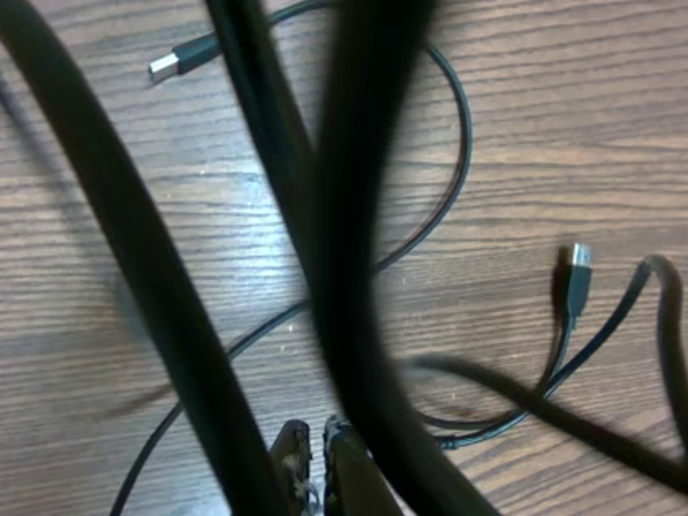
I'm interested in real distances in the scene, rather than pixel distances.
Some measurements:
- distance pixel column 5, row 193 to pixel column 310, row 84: 0.151 m
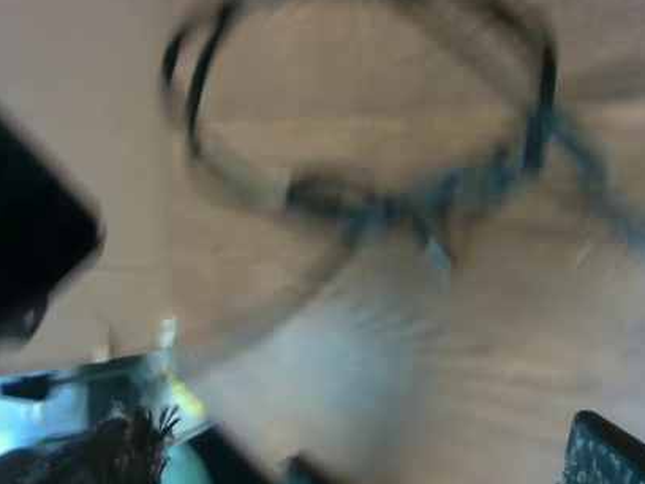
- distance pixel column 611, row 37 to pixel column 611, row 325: 0.164 m
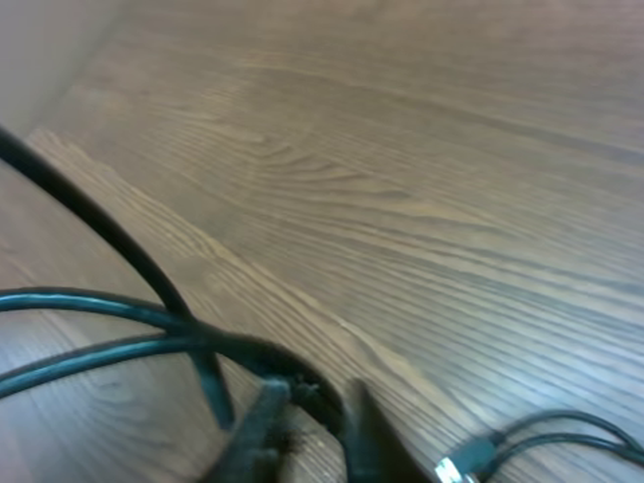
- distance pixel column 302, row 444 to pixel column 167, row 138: 0.405 m
